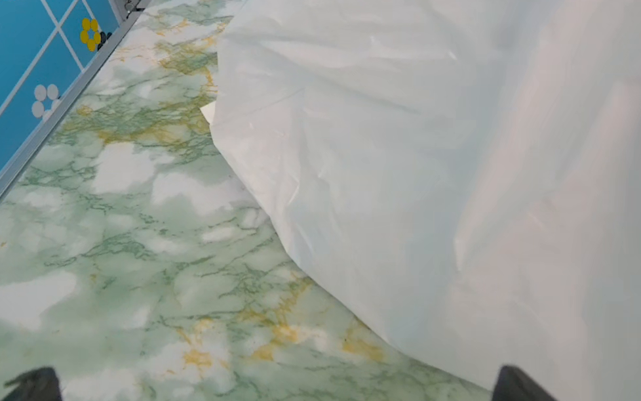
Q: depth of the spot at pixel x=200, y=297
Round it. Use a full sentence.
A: From the lens, the spot at pixel x=200, y=297 is about 21 cm away.
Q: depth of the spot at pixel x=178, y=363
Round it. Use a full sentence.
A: From the lens, the spot at pixel x=178, y=363 is about 20 cm away.
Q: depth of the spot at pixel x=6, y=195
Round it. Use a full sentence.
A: From the lens, the spot at pixel x=6, y=195 is about 27 cm away.
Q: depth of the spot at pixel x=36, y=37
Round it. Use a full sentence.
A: From the lens, the spot at pixel x=36, y=37 is about 35 cm away.
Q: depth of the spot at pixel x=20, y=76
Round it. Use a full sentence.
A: From the lens, the spot at pixel x=20, y=76 is about 34 cm away.
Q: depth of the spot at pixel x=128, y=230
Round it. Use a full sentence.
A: From the lens, the spot at pixel x=128, y=230 is about 24 cm away.
